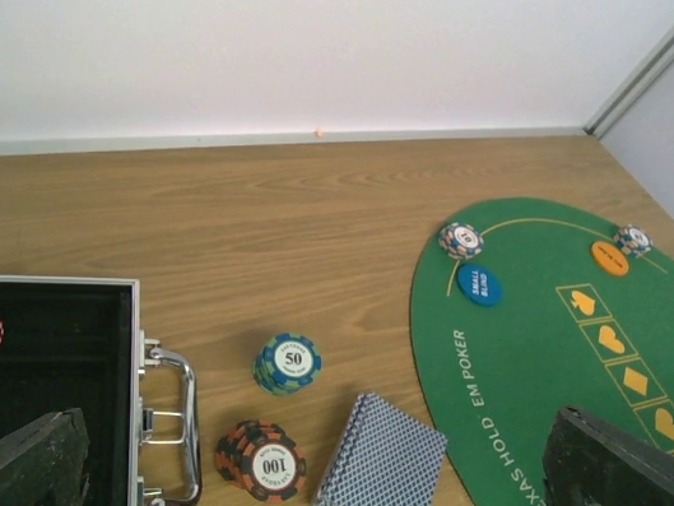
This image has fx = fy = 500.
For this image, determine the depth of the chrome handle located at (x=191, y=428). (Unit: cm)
31.8 cm

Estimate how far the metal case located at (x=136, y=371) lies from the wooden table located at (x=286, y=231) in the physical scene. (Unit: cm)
20.2 cm

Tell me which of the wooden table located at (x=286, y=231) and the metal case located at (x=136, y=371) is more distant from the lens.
The wooden table

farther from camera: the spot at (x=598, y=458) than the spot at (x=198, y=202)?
No

